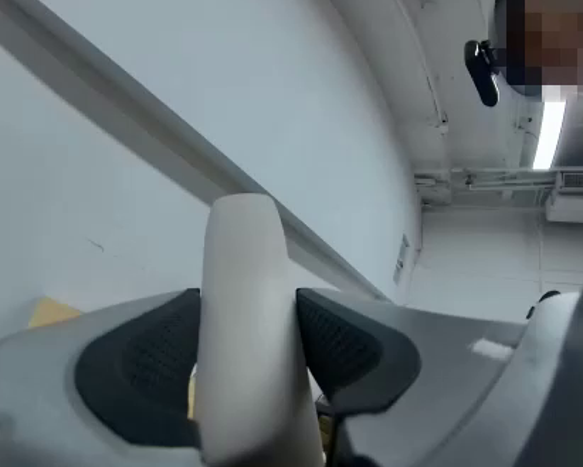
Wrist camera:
lens-to-handset near (247, 251) distance = 0.107 meters
point (302, 19) distance from viewpoint = 0.947 meters
closer one (point (203, 63), point (92, 22)) = point (92, 22)
